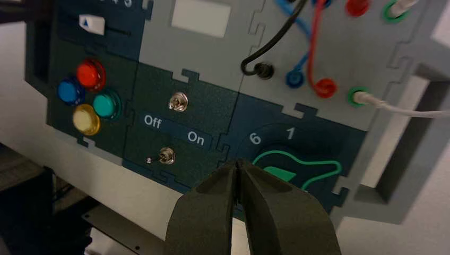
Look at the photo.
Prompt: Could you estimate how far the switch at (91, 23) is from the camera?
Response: Roughly 197 millimeters from the viewpoint.

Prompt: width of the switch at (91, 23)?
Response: Best guess: 15 millimeters.

